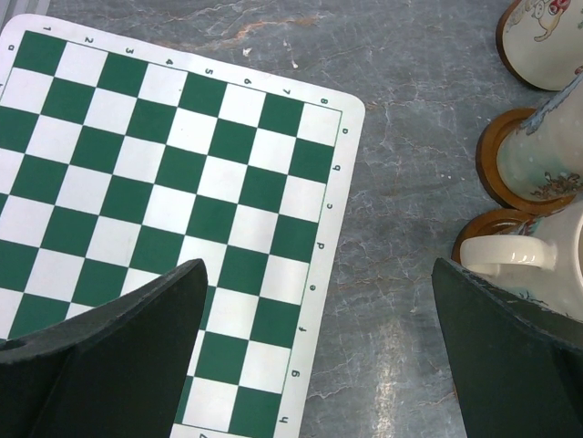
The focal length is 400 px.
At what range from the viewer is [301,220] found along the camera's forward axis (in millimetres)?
355

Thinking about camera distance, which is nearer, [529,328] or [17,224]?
[529,328]

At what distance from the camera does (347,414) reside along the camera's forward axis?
0.328m

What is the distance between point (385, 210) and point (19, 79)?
346mm

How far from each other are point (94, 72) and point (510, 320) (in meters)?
0.396

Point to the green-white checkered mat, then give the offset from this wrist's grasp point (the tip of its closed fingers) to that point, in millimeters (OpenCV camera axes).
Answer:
(141,182), offset (-140, -50, 205)

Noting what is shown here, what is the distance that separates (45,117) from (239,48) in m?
0.182

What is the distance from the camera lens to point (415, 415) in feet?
1.084

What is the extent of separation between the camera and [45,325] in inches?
12.97

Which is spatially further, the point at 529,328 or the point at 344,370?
the point at 344,370

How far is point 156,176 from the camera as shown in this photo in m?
0.355

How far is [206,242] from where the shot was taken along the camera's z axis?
347 mm

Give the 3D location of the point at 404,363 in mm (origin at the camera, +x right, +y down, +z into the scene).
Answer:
(100, 127, 338)

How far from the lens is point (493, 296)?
0.099 metres

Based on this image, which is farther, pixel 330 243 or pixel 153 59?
pixel 153 59

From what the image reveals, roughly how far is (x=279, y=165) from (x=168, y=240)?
0.380 ft

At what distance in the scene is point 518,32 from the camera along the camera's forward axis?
0.359 m

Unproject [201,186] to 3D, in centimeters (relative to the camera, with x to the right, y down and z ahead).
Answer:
(-7.8, -2.8, 35.6)
